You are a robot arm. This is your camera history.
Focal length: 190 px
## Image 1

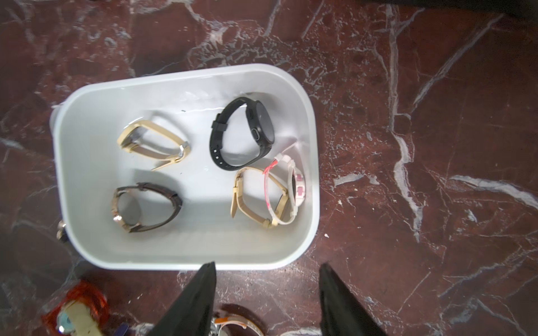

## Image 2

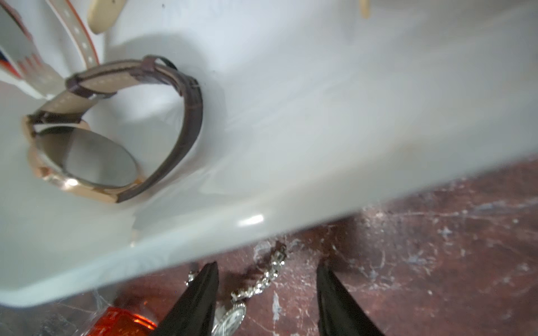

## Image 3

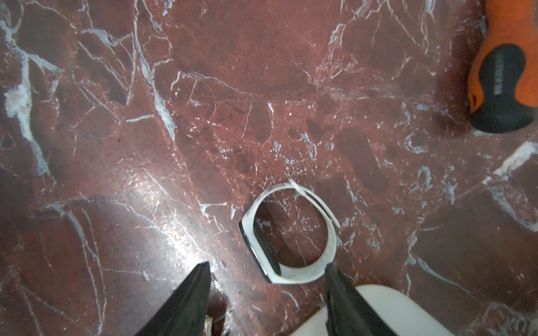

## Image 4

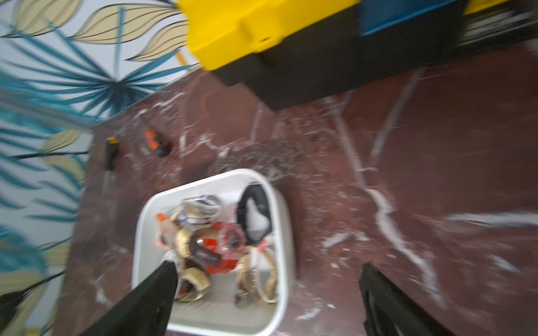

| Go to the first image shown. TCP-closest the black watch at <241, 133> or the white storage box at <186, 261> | white storage box |
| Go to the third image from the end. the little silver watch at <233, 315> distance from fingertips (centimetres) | 6 |
